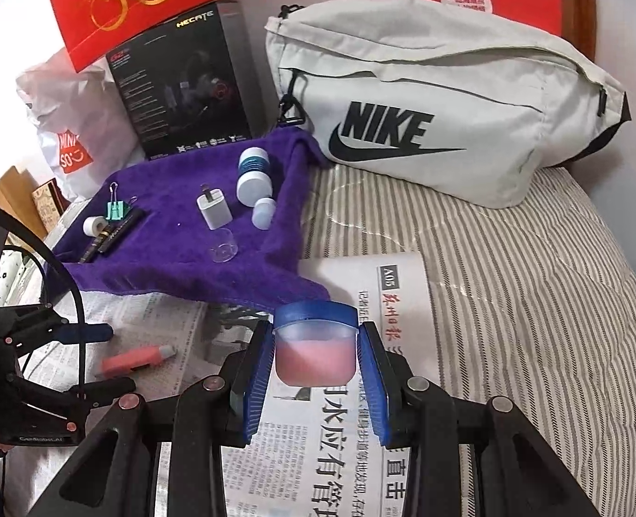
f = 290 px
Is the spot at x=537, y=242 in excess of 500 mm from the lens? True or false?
False.
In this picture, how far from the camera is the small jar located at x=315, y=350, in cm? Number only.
11.0
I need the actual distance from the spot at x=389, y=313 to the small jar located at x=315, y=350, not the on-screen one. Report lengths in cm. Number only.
9.1
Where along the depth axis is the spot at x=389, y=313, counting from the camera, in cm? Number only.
18.7
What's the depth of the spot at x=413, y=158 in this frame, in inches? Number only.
9.9
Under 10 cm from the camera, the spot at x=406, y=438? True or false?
True.
